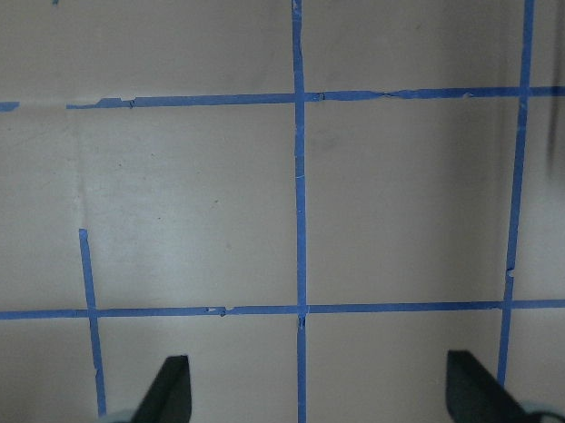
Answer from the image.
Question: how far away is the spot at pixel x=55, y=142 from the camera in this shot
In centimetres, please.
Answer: Roughly 45.8 centimetres.

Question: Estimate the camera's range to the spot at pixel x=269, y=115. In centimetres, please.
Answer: It's roughly 45.0 centimetres from the lens.

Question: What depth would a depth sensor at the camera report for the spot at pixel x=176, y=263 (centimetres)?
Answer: 48.2 centimetres.

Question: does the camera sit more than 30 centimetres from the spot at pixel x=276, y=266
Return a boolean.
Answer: True

